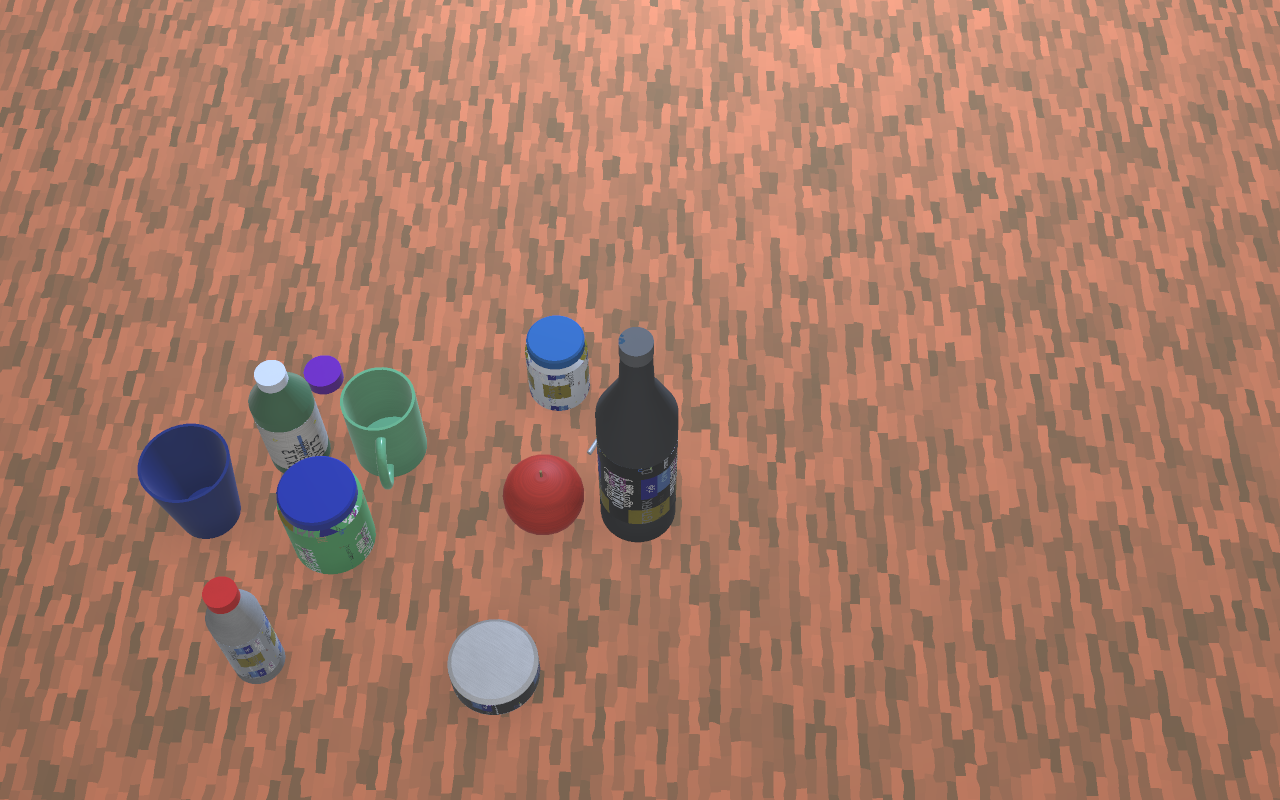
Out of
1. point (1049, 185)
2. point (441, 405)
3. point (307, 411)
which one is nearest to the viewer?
point (307, 411)

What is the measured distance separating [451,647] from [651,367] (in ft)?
1.123

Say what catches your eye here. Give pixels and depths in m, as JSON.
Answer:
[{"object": "jar", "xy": [557, 363], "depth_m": 1.468}]

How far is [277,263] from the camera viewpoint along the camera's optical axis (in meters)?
1.652

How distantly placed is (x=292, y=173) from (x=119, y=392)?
338 mm

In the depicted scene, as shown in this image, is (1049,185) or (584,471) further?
(1049,185)

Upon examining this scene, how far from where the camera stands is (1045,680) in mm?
1385

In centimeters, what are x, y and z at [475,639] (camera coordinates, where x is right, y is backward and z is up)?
(-15.4, -137.2, -22.5)

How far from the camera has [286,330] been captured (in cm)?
160.3

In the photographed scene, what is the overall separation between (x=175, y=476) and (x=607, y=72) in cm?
72.8

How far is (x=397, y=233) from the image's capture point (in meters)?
1.674

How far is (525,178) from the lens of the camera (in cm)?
171.6

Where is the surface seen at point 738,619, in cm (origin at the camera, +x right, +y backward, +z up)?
(9.6, -142.0, -21.3)

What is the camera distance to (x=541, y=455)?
144.5 centimetres

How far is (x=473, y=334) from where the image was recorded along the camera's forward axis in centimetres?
159.9

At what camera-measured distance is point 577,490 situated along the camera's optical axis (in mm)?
1432

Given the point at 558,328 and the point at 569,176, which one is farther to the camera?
the point at 569,176

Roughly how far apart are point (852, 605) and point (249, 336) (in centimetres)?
71.0
